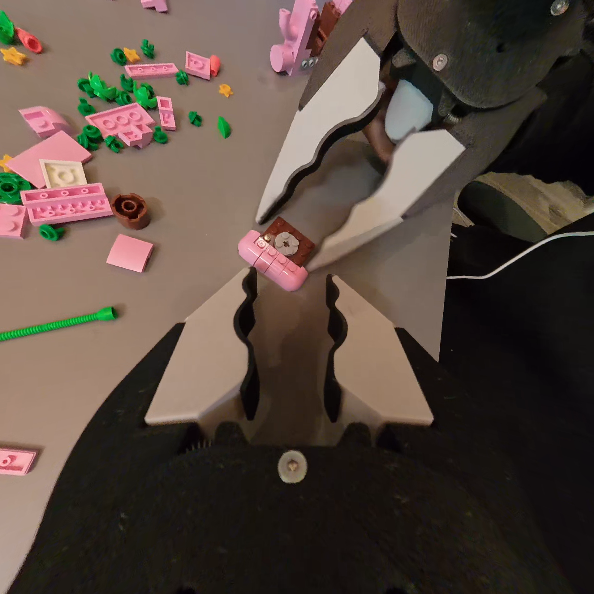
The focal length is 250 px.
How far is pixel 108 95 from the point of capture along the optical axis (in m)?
0.146

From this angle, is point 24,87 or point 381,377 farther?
point 24,87

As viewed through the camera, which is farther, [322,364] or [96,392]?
[322,364]

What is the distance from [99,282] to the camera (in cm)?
12.5

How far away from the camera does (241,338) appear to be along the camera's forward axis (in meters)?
0.087

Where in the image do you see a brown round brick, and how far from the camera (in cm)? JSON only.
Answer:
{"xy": [130, 210], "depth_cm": 12.9}

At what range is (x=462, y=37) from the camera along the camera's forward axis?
10.6 centimetres

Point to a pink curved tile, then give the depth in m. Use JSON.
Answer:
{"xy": [130, 252], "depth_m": 0.129}

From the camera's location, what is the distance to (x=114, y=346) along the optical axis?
12.0 centimetres

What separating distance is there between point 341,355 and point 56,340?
127 mm

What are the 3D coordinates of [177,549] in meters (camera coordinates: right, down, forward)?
(-0.019, 0.041, 0.040)

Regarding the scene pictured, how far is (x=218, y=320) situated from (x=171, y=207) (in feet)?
0.305

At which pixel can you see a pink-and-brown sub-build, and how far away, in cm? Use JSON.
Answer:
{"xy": [299, 38], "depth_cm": 19.2}

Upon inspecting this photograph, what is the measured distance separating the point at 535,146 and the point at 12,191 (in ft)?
1.163

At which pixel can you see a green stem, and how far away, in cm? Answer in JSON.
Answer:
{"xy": [58, 323], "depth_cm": 11.2}

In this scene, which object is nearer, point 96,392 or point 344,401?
point 344,401

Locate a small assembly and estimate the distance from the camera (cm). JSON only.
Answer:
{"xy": [276, 254], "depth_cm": 15.6}

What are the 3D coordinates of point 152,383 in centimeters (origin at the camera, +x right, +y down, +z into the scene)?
(-4.1, 2.5, 7.1)

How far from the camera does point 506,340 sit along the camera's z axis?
7.13 inches

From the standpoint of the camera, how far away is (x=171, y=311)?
0.437 feet

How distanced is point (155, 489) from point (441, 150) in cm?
16.3

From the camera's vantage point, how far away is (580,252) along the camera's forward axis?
0.167m
